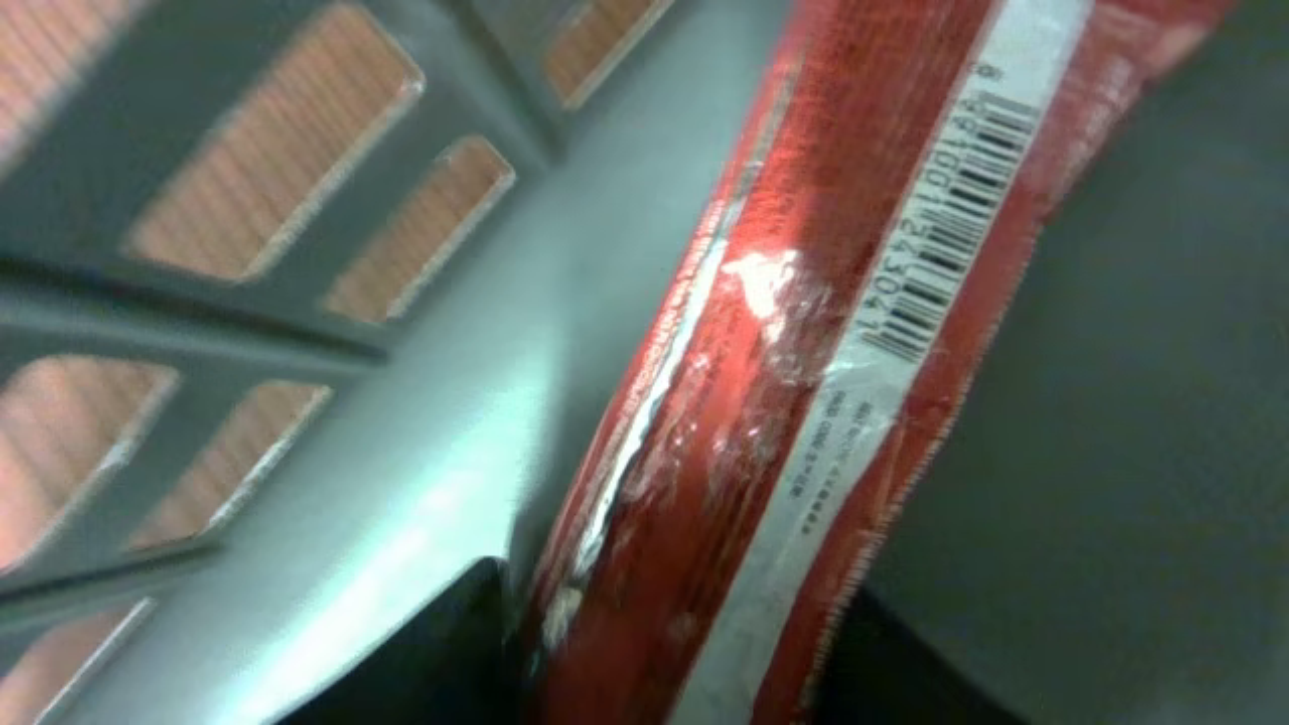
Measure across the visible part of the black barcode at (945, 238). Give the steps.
Actual size: about 3.2 cm
Endpoints: (889, 351), (1014, 101)
Size in the image = sqrt((1014 - 889)^2 + (351 - 101)^2) = 280 px
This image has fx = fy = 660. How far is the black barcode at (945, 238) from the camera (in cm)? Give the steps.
Depth = focal length * actual size / size in the image = 660 * 3.2 / 280 = 7.5 cm
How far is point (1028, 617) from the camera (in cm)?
9.2
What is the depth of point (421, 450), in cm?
9.9
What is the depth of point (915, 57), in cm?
7.3
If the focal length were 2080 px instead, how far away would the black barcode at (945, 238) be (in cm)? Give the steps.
Depth = focal length * actual size / size in the image = 2080 * 3.2 / 280 = 23.8 cm
